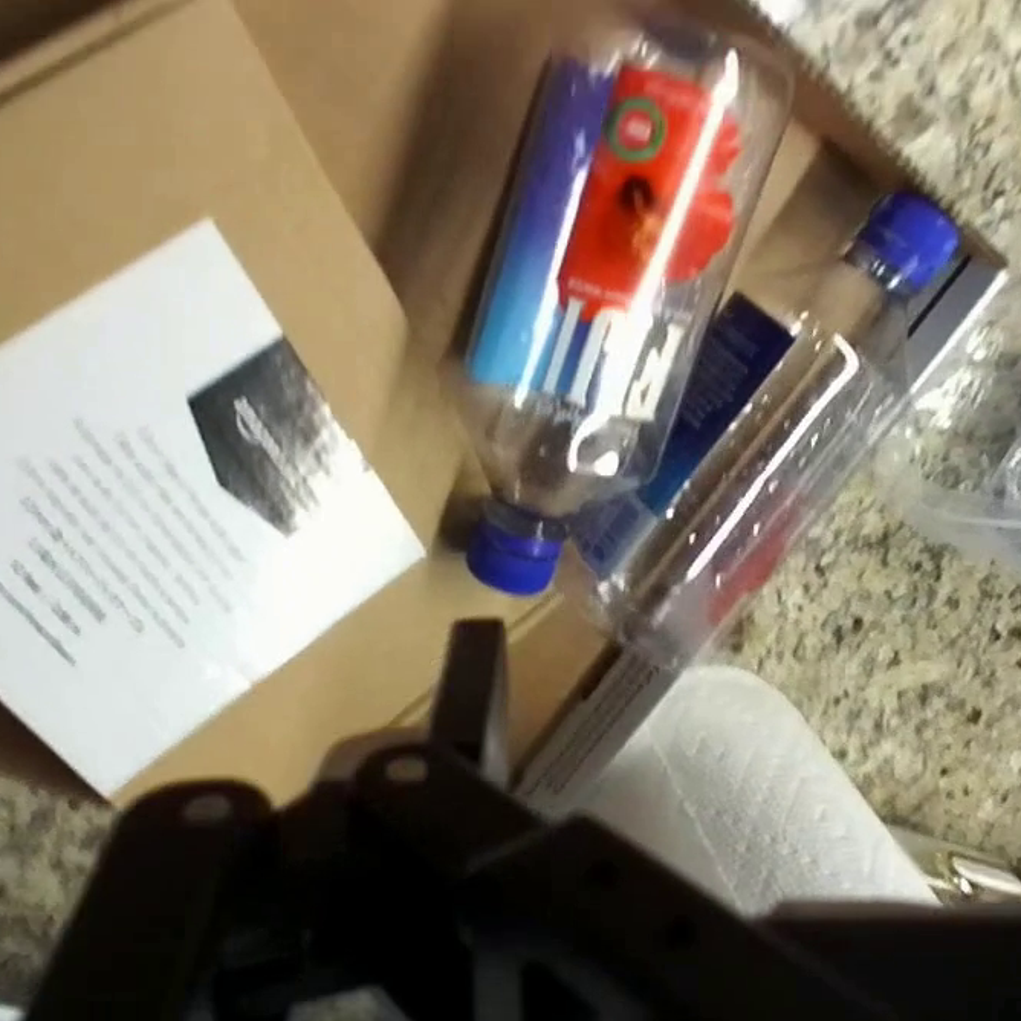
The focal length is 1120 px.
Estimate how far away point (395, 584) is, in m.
0.367
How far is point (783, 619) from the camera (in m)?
0.502
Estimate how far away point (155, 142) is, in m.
0.291
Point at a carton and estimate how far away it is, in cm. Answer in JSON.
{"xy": [277, 133], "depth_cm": 30.3}
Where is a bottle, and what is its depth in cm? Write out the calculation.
Location: (657, 115)
Endpoints: (493, 270), (696, 343)
Size in pixels = sqrt((696 - 493)^2 + (343 - 270)^2) = 216 px
Actual size ≈ 6.5 cm
Depth = focal length * actual size / size in pixels = 1120 * 6.5 / 216 = 33.7 cm
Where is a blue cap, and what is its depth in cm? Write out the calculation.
Location: (910, 233)
Endpoints: (878, 204), (942, 269)
Size in pixels = sqrt((942 - 878)^2 + (269 - 204)^2) = 91 px
Actual size ≈ 3.1 cm
Depth = focal length * actual size / size in pixels = 1120 * 3.1 / 91 = 38.2 cm
